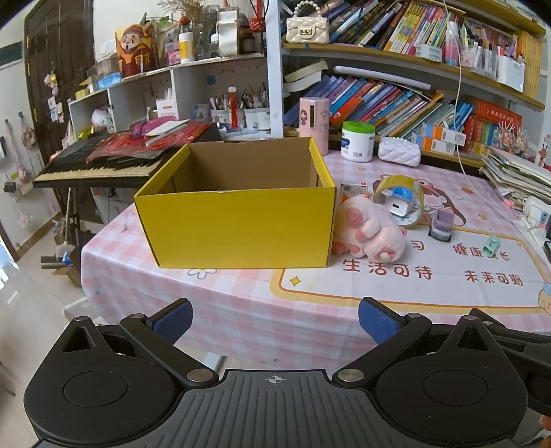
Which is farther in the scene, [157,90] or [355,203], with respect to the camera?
[157,90]

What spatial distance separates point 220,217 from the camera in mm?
293

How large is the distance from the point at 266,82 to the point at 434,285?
37.99 inches

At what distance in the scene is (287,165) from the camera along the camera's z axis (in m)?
0.485

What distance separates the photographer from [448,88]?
61.6 cm

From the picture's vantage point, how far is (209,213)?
0.951ft

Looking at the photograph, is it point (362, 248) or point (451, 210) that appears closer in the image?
point (362, 248)

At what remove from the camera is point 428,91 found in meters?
0.626

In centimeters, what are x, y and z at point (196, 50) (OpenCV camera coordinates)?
(-29.9, -69.4, 73.1)

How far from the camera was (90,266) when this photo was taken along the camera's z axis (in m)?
0.394

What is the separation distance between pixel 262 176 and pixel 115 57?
43.12 inches

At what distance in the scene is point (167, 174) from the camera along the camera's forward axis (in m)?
0.356

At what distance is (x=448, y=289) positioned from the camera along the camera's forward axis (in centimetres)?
29.2

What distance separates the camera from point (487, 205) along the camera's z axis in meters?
0.478

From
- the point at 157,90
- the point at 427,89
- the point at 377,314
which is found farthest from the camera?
the point at 157,90

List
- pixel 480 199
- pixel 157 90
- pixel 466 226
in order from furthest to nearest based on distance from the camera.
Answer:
pixel 157 90 → pixel 480 199 → pixel 466 226

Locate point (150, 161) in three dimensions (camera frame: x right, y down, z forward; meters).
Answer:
(-0.367, -0.222, 0.660)

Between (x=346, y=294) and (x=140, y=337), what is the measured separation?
26.4cm

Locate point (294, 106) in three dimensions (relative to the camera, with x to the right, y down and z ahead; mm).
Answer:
(58, -437, 777)

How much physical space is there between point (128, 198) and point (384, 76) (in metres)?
1.265

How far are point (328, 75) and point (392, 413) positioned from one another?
0.873 metres

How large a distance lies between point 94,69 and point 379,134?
1323 millimetres

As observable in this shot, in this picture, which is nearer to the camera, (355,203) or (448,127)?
(355,203)
